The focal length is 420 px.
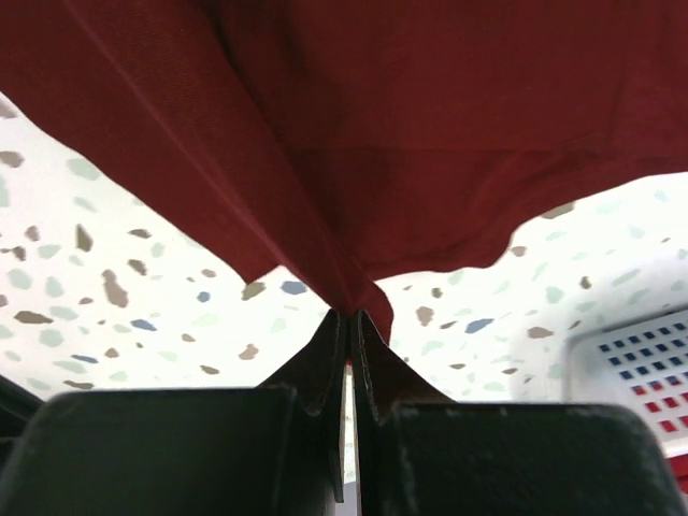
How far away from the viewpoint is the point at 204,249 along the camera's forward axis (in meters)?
0.241

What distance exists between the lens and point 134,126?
0.593ft

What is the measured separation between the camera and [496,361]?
343mm

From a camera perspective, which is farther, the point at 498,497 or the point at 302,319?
the point at 302,319

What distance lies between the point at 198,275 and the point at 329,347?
17.5cm

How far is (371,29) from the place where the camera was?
17.0cm

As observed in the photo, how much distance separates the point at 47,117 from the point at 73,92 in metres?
0.019

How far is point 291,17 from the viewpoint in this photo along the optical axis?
16.5 cm

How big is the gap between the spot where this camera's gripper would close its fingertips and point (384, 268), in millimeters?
107

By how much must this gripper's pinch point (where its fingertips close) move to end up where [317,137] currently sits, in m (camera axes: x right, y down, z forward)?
(-0.015, -0.078, 0.050)

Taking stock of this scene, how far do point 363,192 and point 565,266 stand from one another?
0.152 metres

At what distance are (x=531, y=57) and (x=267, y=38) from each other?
11.4 centimetres

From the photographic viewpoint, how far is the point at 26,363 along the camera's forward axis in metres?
0.290

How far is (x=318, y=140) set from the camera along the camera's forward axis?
20.1cm

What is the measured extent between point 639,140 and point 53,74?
0.268m

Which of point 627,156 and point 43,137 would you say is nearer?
point 43,137

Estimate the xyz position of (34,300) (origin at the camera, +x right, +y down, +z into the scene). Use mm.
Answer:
(-193, 22, 254)

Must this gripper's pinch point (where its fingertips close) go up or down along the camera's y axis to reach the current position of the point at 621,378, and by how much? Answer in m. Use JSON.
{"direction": "down", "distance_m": 0.058}

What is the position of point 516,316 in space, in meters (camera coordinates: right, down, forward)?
(0.119, 0.038, 0.307)

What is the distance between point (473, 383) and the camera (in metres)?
0.361

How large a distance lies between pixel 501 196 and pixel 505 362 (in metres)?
0.174

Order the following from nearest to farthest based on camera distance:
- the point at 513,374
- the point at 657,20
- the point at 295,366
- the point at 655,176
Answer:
1. the point at 295,366
2. the point at 657,20
3. the point at 655,176
4. the point at 513,374

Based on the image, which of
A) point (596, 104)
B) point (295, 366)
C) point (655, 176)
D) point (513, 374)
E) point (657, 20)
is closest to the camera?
point (295, 366)

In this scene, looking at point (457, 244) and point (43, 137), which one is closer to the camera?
point (43, 137)

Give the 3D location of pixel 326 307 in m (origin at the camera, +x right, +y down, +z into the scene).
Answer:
(-0.018, 0.029, 0.283)

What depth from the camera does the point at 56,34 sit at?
15.7cm

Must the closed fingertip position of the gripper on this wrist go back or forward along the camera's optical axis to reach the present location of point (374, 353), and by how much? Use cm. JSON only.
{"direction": "back", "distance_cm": 5.0}
